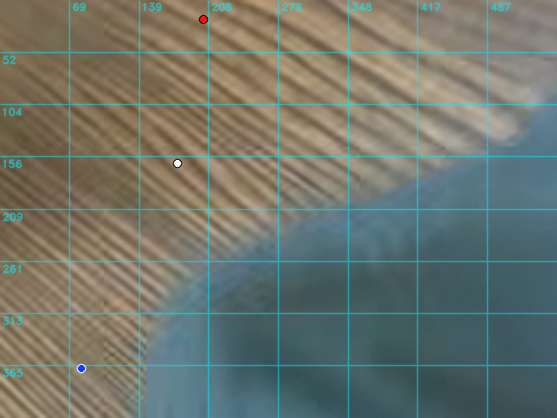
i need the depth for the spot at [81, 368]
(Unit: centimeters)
~23.5 cm.

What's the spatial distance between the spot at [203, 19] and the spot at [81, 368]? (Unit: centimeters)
~10.3 cm.

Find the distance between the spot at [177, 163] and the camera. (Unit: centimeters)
~24.0 cm.

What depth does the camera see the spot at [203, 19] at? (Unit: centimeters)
~24.7 cm.

